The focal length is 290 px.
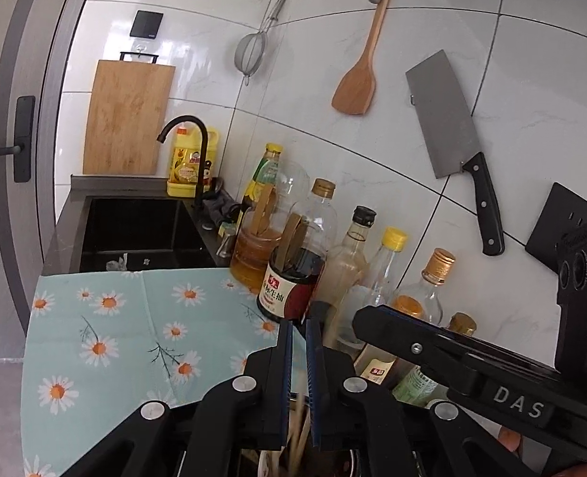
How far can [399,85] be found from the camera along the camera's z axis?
40.5 centimetres

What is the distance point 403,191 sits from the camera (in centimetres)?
41.4

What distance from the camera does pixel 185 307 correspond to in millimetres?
477

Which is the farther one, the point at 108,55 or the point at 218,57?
the point at 218,57

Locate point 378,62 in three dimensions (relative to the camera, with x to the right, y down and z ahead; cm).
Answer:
(14.6, -31.2, 43.6)

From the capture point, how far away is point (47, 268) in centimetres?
43.6

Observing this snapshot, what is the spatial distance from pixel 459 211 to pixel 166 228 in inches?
33.73

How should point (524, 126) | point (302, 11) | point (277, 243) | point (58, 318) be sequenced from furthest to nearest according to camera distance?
1. point (302, 11)
2. point (277, 243)
3. point (58, 318)
4. point (524, 126)

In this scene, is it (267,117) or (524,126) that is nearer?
(524,126)

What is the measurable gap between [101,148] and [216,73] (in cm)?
43.7

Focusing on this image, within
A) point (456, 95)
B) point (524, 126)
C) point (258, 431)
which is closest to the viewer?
point (258, 431)

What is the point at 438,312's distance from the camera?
0.329 m

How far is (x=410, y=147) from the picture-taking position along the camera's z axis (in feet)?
1.310

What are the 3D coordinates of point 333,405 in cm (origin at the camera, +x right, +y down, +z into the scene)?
(1.1, 4.6, 7.1)

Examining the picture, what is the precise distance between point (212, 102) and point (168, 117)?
0.153 metres

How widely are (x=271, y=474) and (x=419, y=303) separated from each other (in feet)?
0.776

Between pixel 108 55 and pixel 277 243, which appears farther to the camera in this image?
pixel 108 55

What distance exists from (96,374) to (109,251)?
61.2cm

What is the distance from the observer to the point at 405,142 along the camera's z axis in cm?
40.7

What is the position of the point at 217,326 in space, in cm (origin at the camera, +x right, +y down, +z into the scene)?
(-12.6, 14.4, 46.1)

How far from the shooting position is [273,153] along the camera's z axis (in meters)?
0.614

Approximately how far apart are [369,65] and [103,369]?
0.636 metres

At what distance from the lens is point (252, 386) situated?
7.5 centimetres
